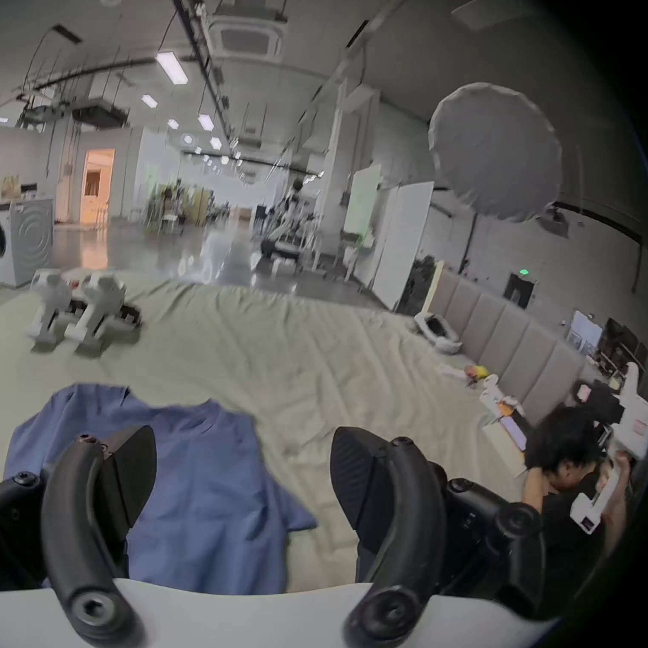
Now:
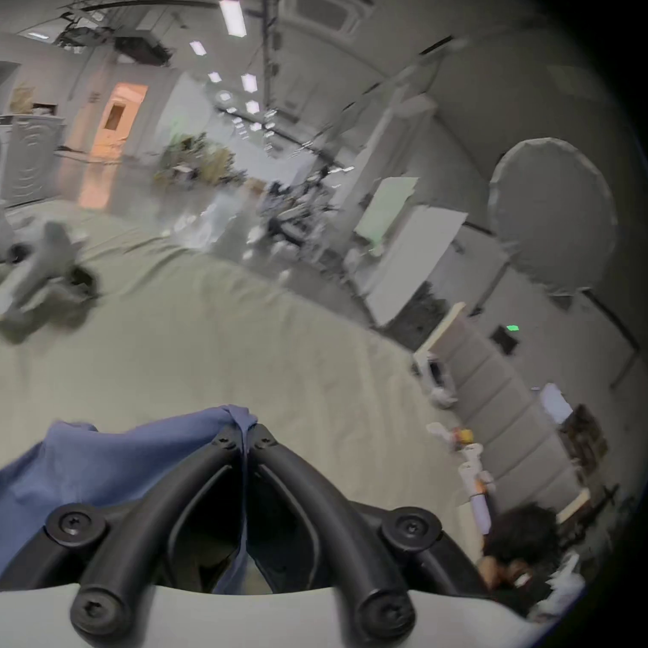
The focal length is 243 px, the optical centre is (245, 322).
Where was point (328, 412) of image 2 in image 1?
[331, 367]
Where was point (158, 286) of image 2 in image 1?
[183, 310]
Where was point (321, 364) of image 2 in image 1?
[321, 338]
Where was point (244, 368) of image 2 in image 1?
[259, 348]
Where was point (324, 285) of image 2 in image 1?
[331, 287]
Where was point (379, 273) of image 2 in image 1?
[376, 261]
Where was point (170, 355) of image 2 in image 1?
[203, 348]
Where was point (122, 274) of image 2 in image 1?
[153, 308]
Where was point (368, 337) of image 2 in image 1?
[365, 313]
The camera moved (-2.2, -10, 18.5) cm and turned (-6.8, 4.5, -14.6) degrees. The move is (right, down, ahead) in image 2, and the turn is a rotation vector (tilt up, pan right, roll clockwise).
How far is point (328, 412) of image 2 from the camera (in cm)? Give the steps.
In image 1: (331, 367)
Lens distortion: too large to triangulate
Estimated depth ≈ 49.7 cm
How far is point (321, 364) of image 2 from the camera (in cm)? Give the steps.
In image 1: (321, 338)
Lens distortion: small
Without the rotation = (321, 338) rotated by (6.8, -4.5, 14.6) degrees = (298, 325)
Parallax in y = 325 − 364 = -39 px
Pixels from centre = 325 − 322 = 3 px
Depth = (focal length × move down − pixels from centre × move ahead) / parallax = (243 × (-10) − 3 × 18.5) / (-39) = (-2430 − 55.5) / (-39) = -2485.5 / (-39) = 63.7 cm
